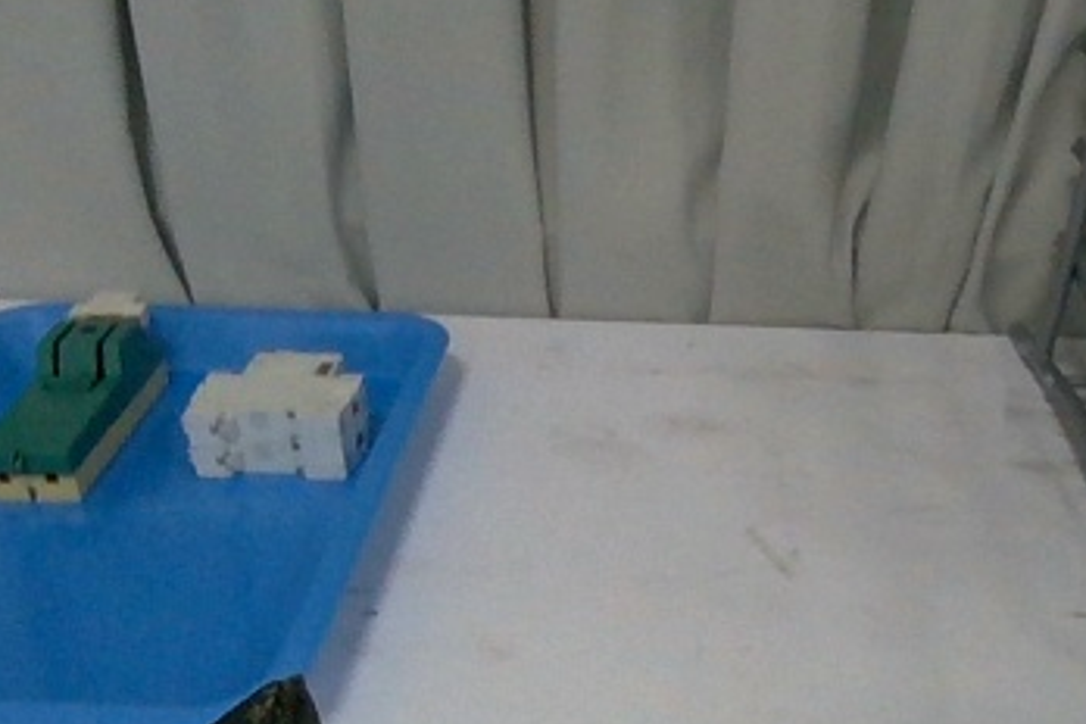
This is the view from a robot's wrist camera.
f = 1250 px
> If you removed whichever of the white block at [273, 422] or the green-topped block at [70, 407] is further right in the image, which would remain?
the green-topped block
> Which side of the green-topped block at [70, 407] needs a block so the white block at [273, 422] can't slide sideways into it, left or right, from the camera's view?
right
